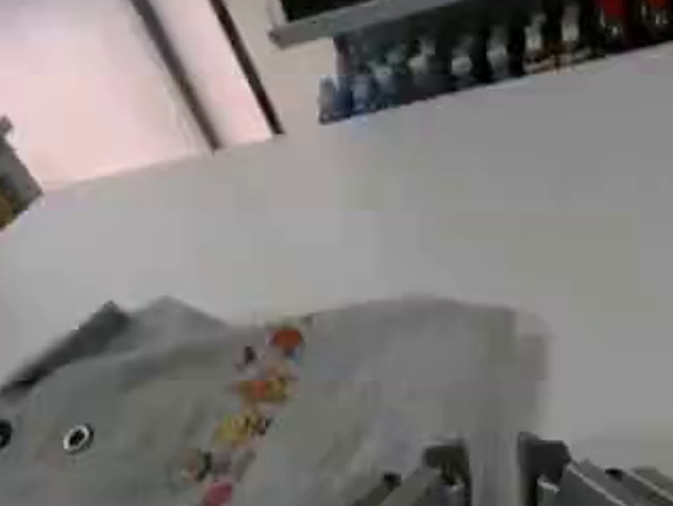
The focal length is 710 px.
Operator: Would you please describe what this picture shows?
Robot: A grey cloth with a colourful decorated strip and metal-ringed eyelets lies on a white surface, with gripper jaws at the bottom edge and a row of small items along the top.
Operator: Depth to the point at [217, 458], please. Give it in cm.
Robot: 32.3 cm.
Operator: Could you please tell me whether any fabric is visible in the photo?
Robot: Yes, there is some fabric in the photo.
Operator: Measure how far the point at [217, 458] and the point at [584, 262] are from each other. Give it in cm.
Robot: 19.5 cm.
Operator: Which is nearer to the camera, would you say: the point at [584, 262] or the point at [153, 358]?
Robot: The point at [584, 262].
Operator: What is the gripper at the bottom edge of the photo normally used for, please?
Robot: Grasping and holding objects.
